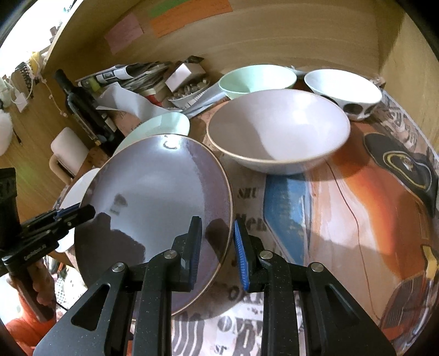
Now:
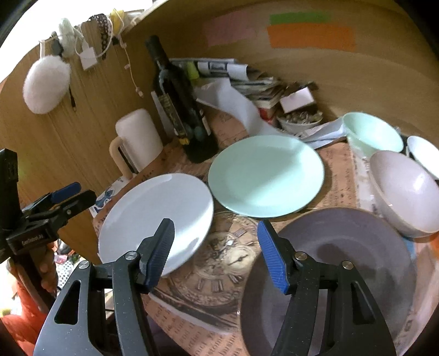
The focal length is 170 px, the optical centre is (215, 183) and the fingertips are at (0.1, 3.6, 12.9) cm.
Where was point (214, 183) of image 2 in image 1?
[117, 175]
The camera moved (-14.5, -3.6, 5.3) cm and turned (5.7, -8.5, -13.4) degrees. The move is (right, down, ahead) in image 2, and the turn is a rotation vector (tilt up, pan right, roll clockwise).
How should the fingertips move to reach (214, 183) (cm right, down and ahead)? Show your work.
Match in image 1: (117, 175)
Lens distortion: too large to triangulate
Estimated depth ≈ 25.9 cm
Right of the camera = (x − centre x) × depth / focal length = (214 − 215) × 25.9 / 170 = -0.2 cm
Down from the camera = (y − centre y) × depth / focal length = (183 − 183) × 25.9 / 170 = 0.0 cm
From the fingertips = (right, down, depth) − fingertips = (-0.2, 0.0, 25.9) − (0.1, 3.6, 12.9) = (-0.3, -3.6, 13.0) cm
Between the fingers? no
